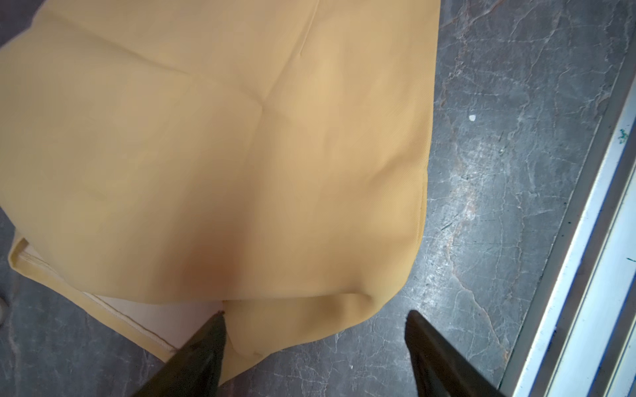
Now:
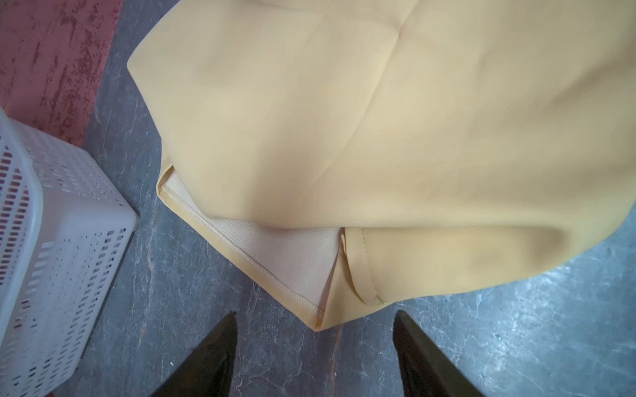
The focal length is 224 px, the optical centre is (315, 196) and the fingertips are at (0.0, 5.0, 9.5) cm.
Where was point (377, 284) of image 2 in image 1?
[252, 343]
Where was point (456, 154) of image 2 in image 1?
[306, 226]
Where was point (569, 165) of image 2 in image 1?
[376, 238]
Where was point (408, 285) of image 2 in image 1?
[274, 341]
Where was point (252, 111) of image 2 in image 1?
[120, 178]
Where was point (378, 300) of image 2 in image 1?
[256, 355]
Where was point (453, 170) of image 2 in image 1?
[303, 242]
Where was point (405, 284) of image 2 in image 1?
[272, 341]
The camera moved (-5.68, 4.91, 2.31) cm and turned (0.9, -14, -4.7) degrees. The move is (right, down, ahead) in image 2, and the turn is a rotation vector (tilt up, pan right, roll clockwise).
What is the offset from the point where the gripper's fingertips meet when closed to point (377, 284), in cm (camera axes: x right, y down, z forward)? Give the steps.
Same point in image 1: (252, 343)
Lens distortion: small
With the camera's turn undone = (252, 343) rotated by (-0.9, 14, 4.7) degrees = (297, 338)
Parallax in x = 297 − 377 = -80 px
Pixels from centre = 297 − 315 = -18 px
Depth = (focal length × move right − pixels from centre × move ahead) ÷ parallax = (224 × (-5.68) − (-18) × 2.31) ÷ (-80) = (-1272.32 − (-41.58)) ÷ (-80) = -1230.74 ÷ (-80) = 15.4 cm
Right of the camera ≈ 4.3 cm
Down from the camera ≈ 5.6 cm
From the fingertips = (right, down, depth) − fingertips = (4.3, 5.6, 15.4) − (0.0, 5.0, 9.5) = (4.3, 0.6, 5.9) cm
Between the fingers? no
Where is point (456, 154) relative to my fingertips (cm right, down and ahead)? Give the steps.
Same point in image 1: (306, 226)
Lens distortion: small
With the camera's turn undone = (306, 226) rotated by (-0.9, 14, 4.7) degrees = (359, 232)
Parallax in x = 359 − 456 = -97 px
Pixels from centre = 359 − 315 = 44 px
Depth = (focal length × move right − pixels from centre × move ahead) ÷ parallax = (224 × (-5.68) − 44 × 2.31) ÷ (-97) = (-1272.32 − 101.64) ÷ (-97) = -1373.96 ÷ (-97) = 14.2 cm
Right of the camera = (x − centre x) × depth ÷ focal length = (456 − 315) × 14.2 ÷ 224 = 8.9 cm
Down from the camera = (y − centre y) × depth ÷ focal length = (154 − 196) × 14.2 ÷ 224 = -2.7 cm
From the fingertips = (right, down, depth) − fingertips = (8.9, -2.7, 14.2) − (0.0, 5.0, 9.5) = (8.9, -7.7, 4.7) cm
Between the fingers? no
